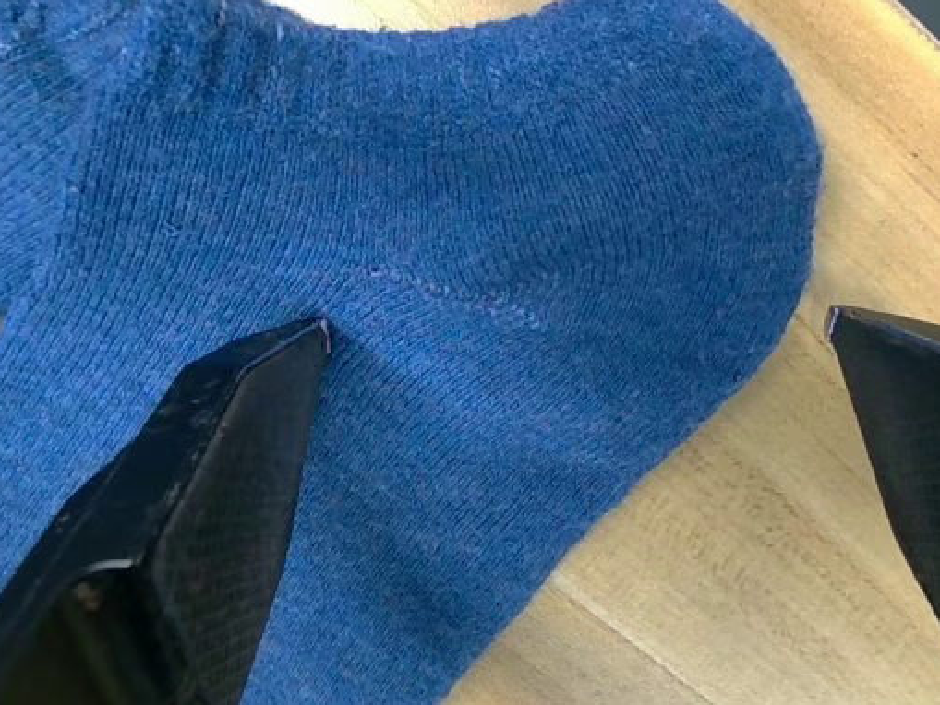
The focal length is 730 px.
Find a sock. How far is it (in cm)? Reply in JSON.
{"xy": [540, 216], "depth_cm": 9.7}
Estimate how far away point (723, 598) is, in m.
0.123
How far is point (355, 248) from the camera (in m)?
0.099
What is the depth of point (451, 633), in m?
0.114
